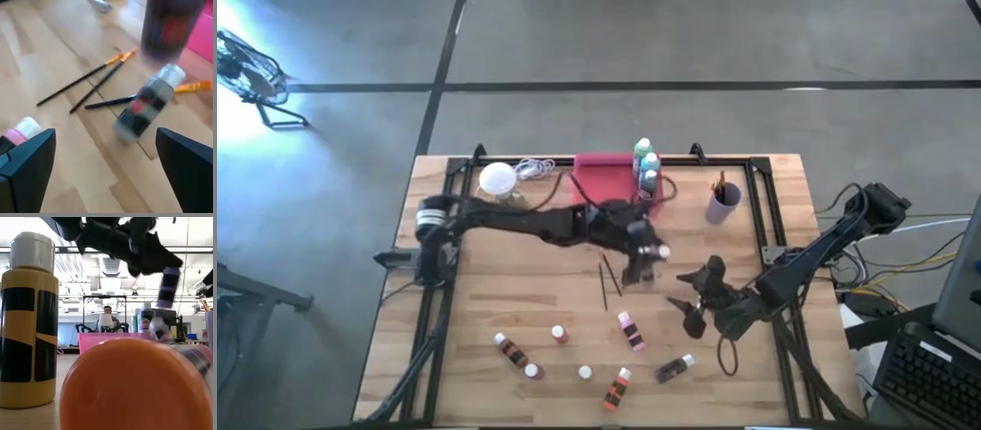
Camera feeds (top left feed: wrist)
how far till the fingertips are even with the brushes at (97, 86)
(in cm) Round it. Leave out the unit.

19

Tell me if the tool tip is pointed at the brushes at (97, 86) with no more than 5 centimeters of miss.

Yes

